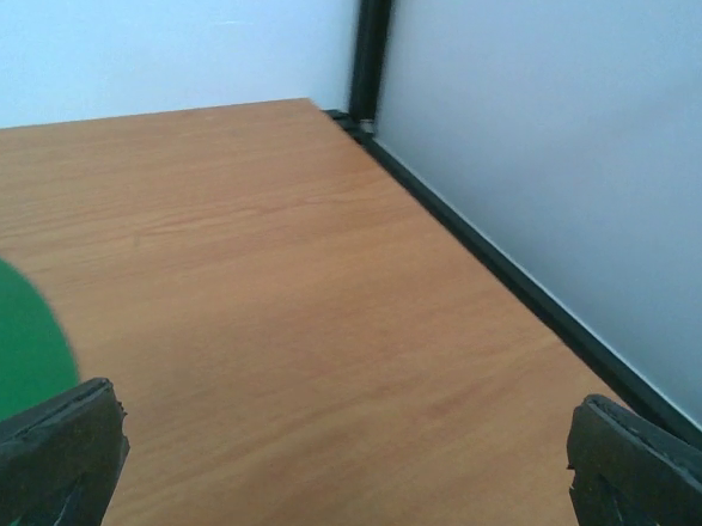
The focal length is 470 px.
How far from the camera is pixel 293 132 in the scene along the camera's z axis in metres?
0.45

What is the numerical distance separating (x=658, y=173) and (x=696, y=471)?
274 mm

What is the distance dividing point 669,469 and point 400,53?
1.620ft

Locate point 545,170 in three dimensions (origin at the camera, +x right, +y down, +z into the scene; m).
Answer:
(0.150, -0.071, 0.360)

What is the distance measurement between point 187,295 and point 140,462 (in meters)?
0.10

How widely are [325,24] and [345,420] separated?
1.356 feet

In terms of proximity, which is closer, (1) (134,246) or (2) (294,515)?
(2) (294,515)

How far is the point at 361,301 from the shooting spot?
281 mm

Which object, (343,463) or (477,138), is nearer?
(343,463)

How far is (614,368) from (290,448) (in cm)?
22.3

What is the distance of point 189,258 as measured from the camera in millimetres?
295

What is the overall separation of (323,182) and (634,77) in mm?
226

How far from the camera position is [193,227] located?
32.0 cm

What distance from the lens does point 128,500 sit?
18.1 centimetres

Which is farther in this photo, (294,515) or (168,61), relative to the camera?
(168,61)

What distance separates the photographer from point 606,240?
0.33 m

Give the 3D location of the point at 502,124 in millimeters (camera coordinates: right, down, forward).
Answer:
(126, -115, 388)

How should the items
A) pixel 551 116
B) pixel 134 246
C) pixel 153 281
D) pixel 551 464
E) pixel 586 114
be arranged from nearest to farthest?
pixel 551 464, pixel 153 281, pixel 134 246, pixel 586 114, pixel 551 116

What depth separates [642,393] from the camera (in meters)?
0.30

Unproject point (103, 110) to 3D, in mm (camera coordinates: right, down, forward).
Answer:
(-233, -144, 432)

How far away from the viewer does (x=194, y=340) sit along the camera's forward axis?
9.65 inches

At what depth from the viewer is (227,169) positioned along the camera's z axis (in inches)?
15.19

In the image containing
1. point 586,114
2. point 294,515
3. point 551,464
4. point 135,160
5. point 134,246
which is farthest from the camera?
point 135,160
